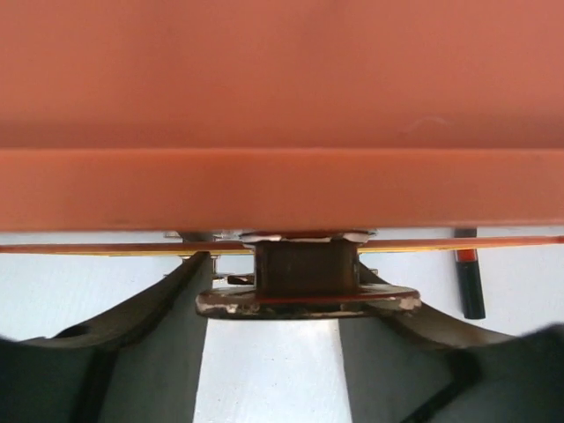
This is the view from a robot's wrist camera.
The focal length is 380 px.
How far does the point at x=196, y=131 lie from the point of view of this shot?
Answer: 72 millimeters
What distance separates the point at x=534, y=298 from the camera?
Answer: 266 millimeters
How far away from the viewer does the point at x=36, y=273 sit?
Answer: 246 millimeters
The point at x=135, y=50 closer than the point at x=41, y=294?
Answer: yep
